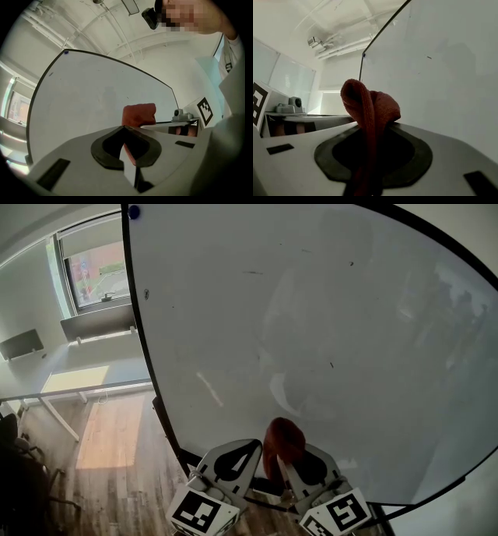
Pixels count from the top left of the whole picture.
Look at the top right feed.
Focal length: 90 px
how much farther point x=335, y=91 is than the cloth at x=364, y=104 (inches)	89.3
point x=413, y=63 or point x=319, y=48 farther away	point x=319, y=48
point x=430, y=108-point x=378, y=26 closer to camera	point x=430, y=108
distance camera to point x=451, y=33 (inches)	4.3
